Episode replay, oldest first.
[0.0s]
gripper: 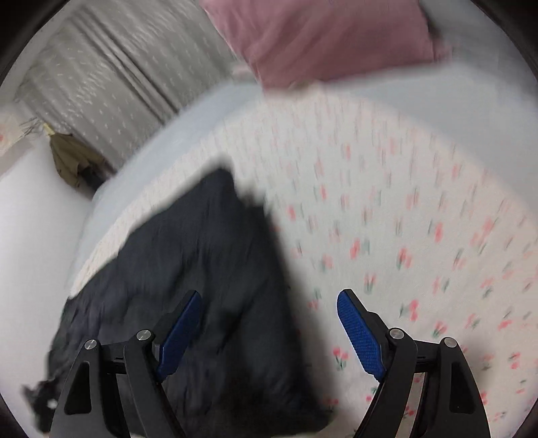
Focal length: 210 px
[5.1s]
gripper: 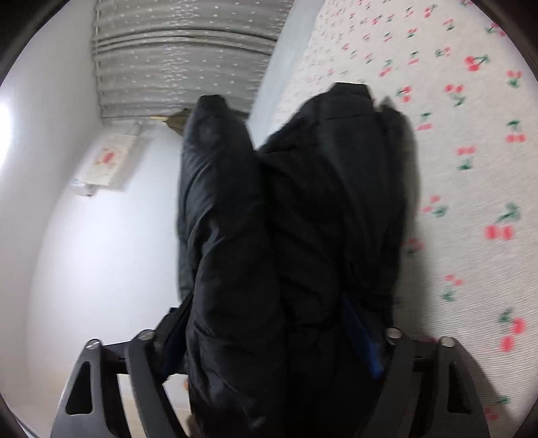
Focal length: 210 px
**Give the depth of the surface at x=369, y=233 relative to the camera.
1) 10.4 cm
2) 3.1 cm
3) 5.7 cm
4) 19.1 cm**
1)

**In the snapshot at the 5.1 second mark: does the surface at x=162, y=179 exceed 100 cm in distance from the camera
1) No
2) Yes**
2)

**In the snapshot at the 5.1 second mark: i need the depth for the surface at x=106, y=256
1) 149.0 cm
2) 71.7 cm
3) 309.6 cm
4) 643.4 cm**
1)

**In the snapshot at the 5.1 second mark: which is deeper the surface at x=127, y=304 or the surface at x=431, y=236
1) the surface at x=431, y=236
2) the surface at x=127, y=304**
2)

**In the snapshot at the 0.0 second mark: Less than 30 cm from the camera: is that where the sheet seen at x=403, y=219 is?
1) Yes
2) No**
1)

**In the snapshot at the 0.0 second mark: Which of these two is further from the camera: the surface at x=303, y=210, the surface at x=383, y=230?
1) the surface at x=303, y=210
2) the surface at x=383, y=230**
1)

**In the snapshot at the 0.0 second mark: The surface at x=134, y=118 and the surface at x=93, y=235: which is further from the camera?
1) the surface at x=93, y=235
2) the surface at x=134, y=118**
2)

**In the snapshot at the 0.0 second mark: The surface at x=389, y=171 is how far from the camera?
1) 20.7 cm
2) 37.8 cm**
1)

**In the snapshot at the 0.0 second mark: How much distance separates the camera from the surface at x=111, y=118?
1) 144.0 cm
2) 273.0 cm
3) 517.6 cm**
1)

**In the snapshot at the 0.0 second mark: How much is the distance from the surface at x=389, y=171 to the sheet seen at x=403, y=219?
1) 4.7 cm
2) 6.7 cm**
2)

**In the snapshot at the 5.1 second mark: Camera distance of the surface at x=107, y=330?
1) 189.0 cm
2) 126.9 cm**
2)

